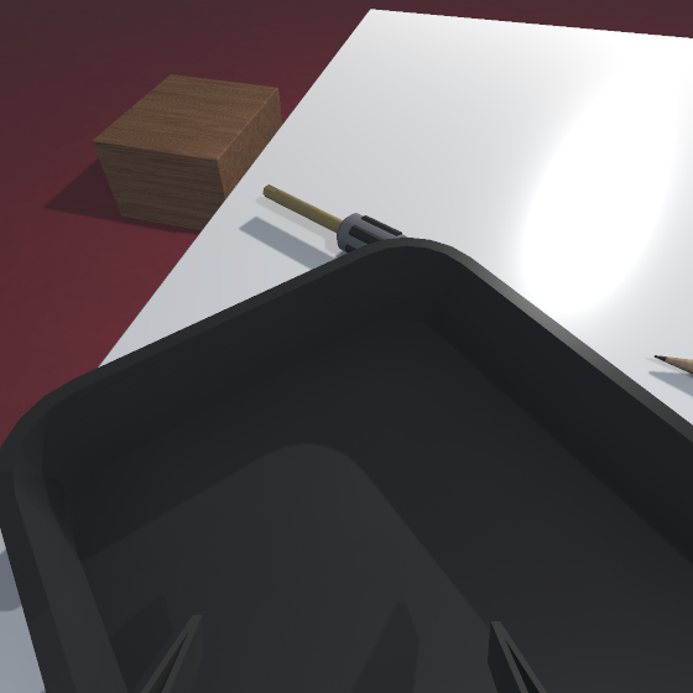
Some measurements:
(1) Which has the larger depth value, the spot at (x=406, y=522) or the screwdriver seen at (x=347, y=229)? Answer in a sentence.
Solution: Out of the spot at (x=406, y=522) and the screwdriver seen at (x=347, y=229), the one further from the camera is the screwdriver seen at (x=347, y=229).
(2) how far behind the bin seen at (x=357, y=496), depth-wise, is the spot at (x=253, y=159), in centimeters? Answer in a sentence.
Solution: Compared with the bin seen at (x=357, y=496), the spot at (x=253, y=159) is farther from the lens by 164.9 cm.
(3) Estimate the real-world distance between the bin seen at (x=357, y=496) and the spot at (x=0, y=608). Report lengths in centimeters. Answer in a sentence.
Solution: The bin seen at (x=357, y=496) and the spot at (x=0, y=608) sit about 13.7 cm from each other.
